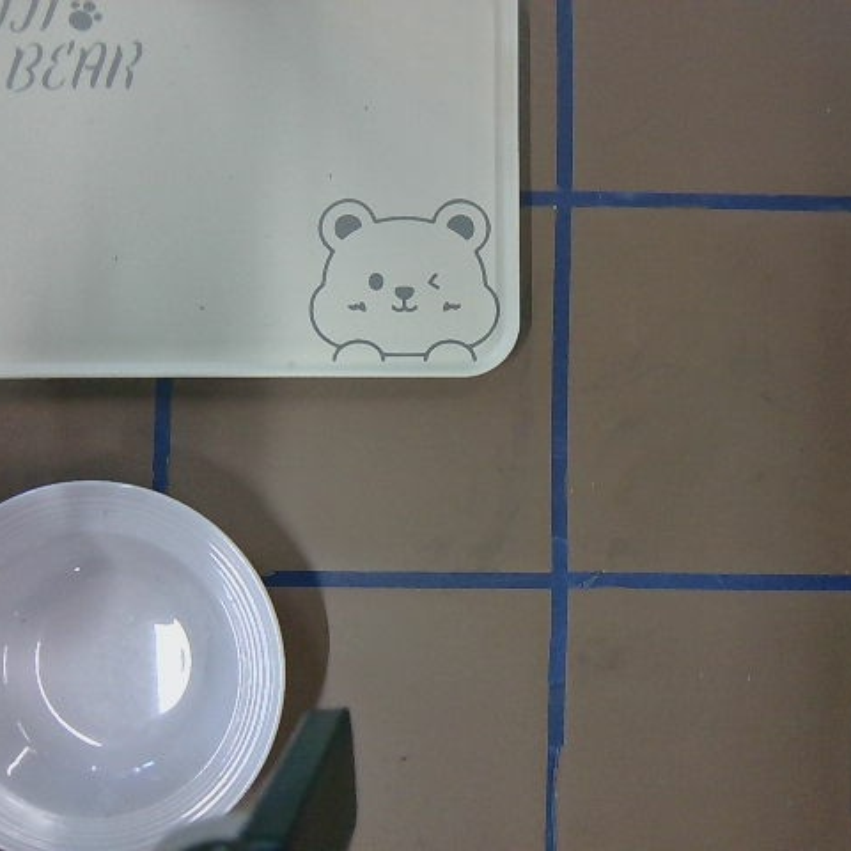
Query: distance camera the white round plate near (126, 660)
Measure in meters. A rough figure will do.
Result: 0.50 metres
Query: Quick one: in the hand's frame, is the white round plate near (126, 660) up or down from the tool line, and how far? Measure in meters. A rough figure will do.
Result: down: 0.12 metres
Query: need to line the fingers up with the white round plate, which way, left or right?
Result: left
